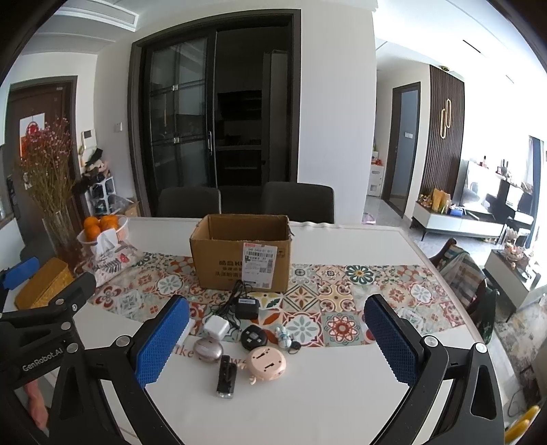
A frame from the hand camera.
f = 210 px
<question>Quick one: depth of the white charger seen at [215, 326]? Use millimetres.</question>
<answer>398 mm</answer>
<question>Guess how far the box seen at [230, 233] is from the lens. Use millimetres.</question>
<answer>624 mm</answer>
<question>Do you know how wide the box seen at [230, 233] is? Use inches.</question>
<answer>9.2 in</answer>
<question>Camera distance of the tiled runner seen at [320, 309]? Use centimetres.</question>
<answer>48.0 cm</answer>
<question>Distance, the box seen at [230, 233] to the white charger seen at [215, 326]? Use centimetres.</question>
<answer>29.8 cm</answer>
